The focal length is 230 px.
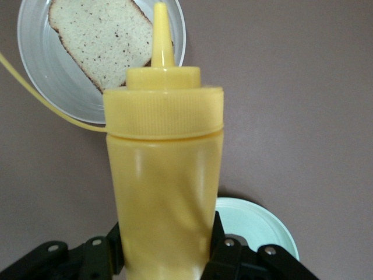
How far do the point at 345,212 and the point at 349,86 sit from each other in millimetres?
171

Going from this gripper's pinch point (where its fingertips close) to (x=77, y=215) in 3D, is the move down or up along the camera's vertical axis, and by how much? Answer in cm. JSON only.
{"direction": "down", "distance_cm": 4.5}

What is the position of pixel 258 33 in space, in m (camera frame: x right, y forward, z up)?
(0.090, 0.284, 0.136)

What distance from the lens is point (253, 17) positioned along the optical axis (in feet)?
0.93

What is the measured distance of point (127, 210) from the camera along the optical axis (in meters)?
0.11

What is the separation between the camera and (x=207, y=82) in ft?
0.96

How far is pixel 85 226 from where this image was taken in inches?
12.44

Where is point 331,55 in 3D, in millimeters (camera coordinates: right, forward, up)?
(184, 286, 109)

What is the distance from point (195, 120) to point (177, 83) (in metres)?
0.02

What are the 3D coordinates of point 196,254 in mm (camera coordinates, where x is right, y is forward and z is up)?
(4, 117, -59)

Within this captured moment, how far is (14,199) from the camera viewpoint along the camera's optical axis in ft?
1.03

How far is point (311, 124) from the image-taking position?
0.30 metres

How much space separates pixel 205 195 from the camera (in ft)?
0.36

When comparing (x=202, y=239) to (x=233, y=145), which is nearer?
(x=202, y=239)

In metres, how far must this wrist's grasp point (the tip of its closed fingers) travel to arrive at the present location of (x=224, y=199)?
0.14

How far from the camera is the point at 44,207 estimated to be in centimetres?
31.4

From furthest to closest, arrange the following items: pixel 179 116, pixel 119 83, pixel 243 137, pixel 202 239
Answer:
pixel 243 137, pixel 119 83, pixel 202 239, pixel 179 116

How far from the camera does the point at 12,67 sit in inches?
11.42

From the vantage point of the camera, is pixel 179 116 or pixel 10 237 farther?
pixel 10 237

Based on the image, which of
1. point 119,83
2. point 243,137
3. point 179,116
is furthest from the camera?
point 243,137

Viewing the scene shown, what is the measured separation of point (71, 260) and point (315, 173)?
0.30 m

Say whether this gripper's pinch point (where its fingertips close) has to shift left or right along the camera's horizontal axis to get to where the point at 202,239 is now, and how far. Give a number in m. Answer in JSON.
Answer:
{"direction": "right", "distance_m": 0.018}

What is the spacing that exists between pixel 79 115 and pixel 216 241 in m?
0.23

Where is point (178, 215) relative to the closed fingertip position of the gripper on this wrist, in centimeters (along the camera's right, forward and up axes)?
(0.6, -5.8, 2.5)

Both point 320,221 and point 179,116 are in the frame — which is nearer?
point 179,116

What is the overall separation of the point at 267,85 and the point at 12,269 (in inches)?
11.53

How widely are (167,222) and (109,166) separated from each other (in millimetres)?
223
